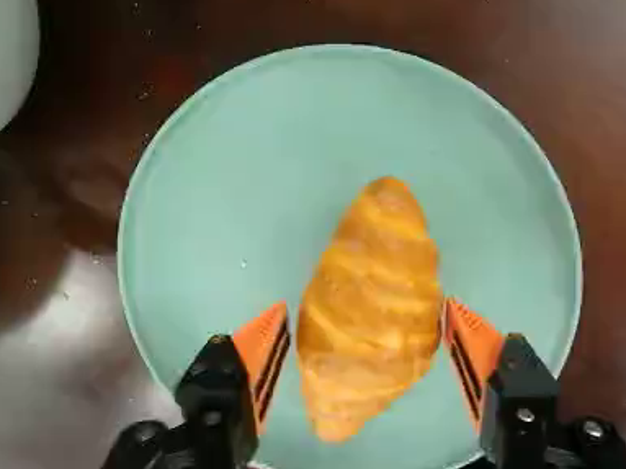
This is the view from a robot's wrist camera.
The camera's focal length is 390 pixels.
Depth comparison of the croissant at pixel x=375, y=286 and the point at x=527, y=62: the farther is the point at x=527, y=62.
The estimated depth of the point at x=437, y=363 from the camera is twenty-two centimetres.
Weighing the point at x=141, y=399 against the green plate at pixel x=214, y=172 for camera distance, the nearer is the green plate at pixel x=214, y=172.
